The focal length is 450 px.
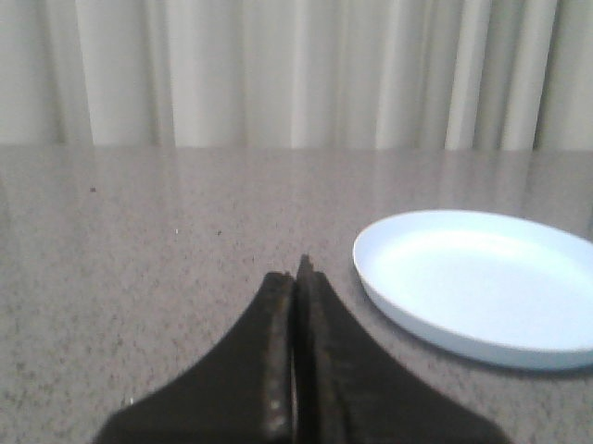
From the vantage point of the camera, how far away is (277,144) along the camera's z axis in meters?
0.715

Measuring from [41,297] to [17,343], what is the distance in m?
0.050

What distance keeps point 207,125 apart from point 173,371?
0.508 metres

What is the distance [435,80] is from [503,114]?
0.404 feet

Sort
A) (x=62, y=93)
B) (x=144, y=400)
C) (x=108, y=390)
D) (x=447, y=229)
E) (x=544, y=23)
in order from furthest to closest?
1. (x=62, y=93)
2. (x=544, y=23)
3. (x=447, y=229)
4. (x=108, y=390)
5. (x=144, y=400)

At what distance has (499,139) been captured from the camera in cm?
72.0

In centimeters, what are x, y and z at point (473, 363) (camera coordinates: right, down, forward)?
(9.5, 8.8, 24.7)

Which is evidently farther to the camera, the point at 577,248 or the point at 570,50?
the point at 570,50

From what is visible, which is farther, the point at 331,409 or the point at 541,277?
the point at 541,277

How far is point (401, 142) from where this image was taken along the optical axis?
27.93 inches

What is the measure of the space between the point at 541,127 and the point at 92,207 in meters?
0.655

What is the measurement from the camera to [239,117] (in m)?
0.710

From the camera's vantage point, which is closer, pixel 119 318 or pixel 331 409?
pixel 331 409

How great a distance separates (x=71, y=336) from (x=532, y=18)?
68.9 cm

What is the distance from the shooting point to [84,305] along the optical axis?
0.961ft

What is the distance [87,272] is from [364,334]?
0.297m

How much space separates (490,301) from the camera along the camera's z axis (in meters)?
0.303

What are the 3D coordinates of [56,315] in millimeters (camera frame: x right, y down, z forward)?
(-148, 70, 282)

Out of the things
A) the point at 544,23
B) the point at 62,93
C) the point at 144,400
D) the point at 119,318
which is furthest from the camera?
the point at 62,93

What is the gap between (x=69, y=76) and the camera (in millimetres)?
683

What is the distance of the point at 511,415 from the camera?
21.2 cm

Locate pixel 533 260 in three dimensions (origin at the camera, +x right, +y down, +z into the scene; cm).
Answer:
(18.5, 4.6, 35.9)

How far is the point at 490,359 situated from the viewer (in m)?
0.245
